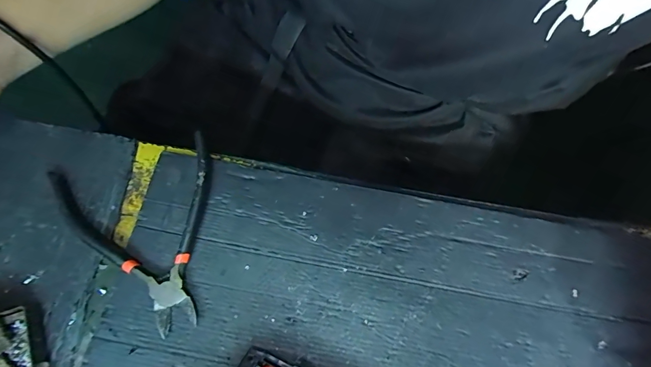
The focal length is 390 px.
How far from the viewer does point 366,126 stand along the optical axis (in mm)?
420

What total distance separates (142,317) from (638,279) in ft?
1.221

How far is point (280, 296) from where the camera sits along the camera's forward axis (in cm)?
29.1

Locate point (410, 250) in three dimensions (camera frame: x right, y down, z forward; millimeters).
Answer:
(66, 51, 301)

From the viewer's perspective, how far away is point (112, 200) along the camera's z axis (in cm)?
30.9

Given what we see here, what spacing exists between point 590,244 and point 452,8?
8.27 inches

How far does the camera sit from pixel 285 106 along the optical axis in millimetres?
464

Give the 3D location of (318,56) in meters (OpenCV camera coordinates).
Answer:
(-0.008, -0.131, 0.404)

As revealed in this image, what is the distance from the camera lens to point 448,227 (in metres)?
0.305

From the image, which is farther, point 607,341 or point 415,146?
point 415,146

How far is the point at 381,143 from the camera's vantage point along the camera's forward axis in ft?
1.395

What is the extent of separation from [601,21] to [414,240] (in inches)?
7.06

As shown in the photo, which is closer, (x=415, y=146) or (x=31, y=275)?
(x=31, y=275)

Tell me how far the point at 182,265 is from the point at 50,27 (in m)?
0.207

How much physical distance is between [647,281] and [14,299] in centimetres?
47.1

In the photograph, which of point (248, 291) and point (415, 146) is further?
point (415, 146)

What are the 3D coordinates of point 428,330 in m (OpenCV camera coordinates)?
(0.076, 0.108, 0.285)

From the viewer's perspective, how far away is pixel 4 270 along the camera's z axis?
0.957 feet

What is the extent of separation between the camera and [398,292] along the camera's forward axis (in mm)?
292

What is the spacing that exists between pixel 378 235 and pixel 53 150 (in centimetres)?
27.0

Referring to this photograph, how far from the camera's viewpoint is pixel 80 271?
0.293 metres
